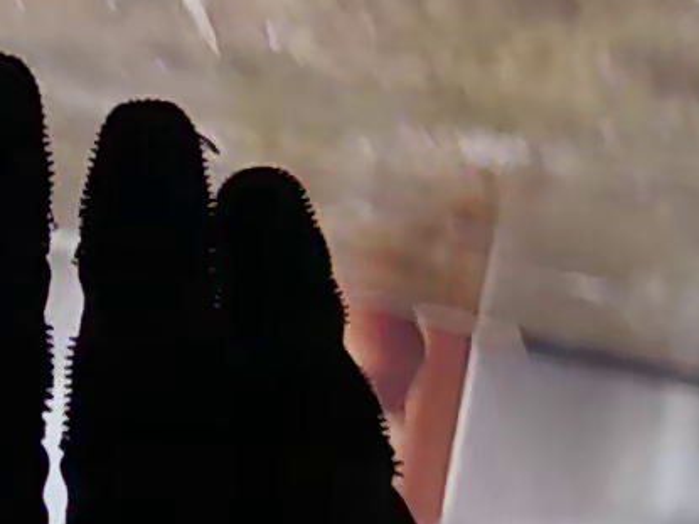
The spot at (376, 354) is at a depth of 65.9 cm.
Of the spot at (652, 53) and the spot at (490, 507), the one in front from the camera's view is the spot at (652, 53).
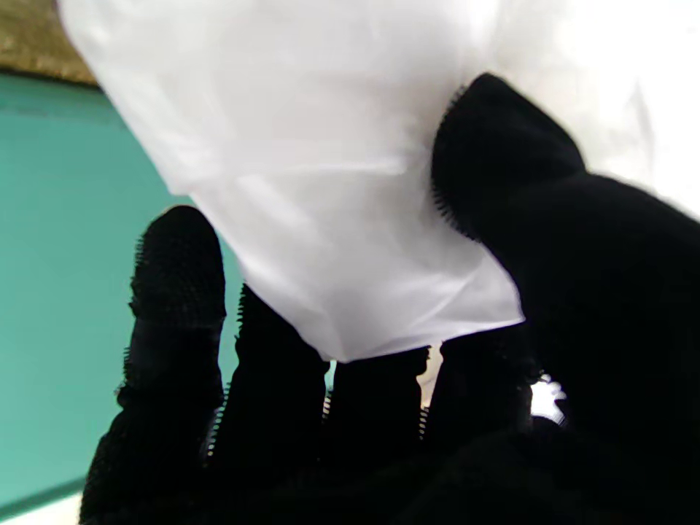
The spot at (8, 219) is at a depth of 13.2 cm.
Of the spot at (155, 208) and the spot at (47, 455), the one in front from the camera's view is the spot at (47, 455).
